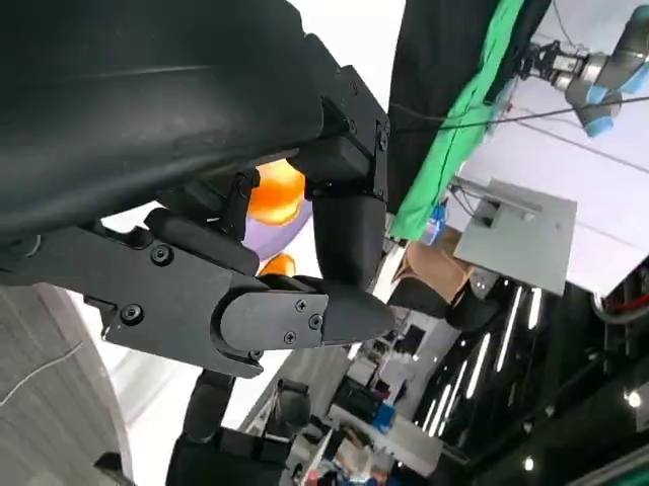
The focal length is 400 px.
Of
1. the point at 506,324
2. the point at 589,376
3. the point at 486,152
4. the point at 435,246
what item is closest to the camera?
the point at 435,246

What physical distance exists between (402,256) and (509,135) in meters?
1.187

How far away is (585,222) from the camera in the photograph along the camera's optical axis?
2128mm

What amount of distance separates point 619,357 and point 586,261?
1.338 metres

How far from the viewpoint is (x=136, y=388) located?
33.3 centimetres

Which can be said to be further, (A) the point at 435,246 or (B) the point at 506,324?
(B) the point at 506,324

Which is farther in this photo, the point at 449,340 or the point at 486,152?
the point at 449,340

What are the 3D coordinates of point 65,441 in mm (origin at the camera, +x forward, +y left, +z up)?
(1366, 915, -688)

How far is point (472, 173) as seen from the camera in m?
2.315

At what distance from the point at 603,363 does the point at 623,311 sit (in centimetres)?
44.5

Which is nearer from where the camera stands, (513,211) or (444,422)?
(513,211)

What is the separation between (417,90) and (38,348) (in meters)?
1.206

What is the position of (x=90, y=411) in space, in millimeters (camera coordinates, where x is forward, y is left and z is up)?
(1415, 856, -602)

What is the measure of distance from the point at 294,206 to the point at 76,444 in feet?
5.233

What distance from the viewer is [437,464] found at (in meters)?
5.119

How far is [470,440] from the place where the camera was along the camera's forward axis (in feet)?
16.494

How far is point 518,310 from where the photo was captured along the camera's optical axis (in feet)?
16.881

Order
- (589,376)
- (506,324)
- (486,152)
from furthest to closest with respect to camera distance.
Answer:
1. (506,324)
2. (589,376)
3. (486,152)

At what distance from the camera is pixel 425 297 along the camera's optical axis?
6.685 feet

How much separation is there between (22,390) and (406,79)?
129.9 centimetres

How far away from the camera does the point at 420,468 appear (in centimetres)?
516.1

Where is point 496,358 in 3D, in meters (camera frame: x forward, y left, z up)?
(5.125, -2.147, -1.485)

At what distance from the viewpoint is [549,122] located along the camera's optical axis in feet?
6.472
